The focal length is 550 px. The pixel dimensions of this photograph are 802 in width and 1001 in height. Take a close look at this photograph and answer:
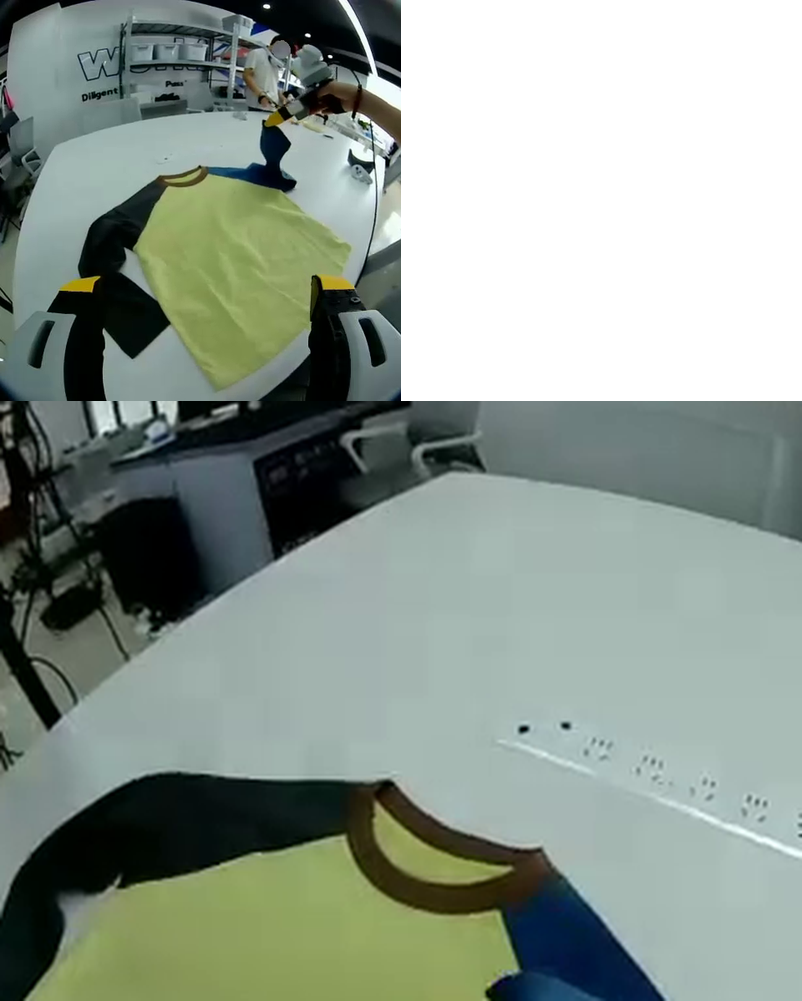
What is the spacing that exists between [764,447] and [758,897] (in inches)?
33.61

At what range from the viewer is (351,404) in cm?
211.0

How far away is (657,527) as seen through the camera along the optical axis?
71.7cm

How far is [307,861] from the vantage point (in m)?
0.35

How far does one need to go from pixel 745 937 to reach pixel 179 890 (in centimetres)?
37.1

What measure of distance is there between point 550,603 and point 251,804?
36.4cm

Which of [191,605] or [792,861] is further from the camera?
[191,605]

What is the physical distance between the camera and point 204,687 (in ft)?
1.80

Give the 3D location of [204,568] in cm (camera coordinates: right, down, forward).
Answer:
(-89.9, -60.6, 234.9)

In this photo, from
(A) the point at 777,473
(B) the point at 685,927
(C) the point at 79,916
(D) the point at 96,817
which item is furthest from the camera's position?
(A) the point at 777,473

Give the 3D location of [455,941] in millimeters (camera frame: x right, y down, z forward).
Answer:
(28, 136, 289)

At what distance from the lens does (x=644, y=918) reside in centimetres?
28.1

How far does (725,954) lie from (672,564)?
20.23 inches

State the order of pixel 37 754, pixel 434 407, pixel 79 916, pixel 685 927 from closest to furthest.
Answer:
pixel 685 927, pixel 79 916, pixel 37 754, pixel 434 407

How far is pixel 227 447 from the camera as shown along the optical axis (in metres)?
1.87

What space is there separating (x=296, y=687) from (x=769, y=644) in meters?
0.47

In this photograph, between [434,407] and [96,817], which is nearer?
[96,817]

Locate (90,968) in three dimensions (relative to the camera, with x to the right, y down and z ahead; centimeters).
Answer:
(-22.8, 17.3, 30.9)

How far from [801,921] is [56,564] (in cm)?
449.8

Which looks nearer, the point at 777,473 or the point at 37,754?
the point at 37,754

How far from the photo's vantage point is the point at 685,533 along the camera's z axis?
2.295ft

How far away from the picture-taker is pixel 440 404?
1.95 metres

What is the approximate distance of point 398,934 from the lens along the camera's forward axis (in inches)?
11.80
